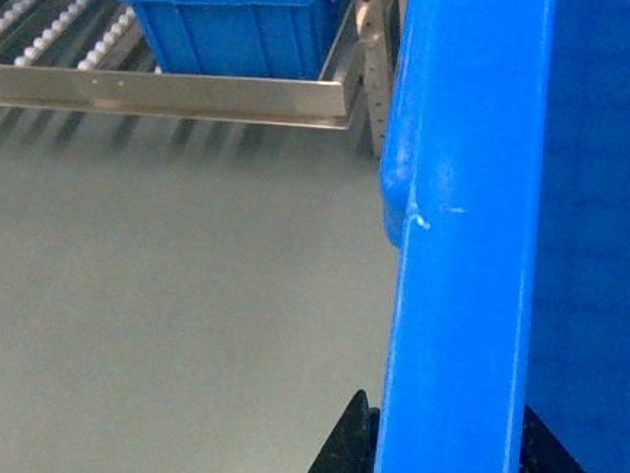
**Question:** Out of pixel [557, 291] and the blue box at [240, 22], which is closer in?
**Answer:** pixel [557, 291]

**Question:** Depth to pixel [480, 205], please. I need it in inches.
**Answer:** roughly 2.7 inches

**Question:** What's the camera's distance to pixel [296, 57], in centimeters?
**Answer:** roughly 113.5 centimeters

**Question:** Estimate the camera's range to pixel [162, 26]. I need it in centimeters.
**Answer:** roughly 116.9 centimeters

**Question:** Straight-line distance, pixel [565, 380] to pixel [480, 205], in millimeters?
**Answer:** roughly 161 millimeters

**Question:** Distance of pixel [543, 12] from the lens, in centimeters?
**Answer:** roughly 7.4 centimeters

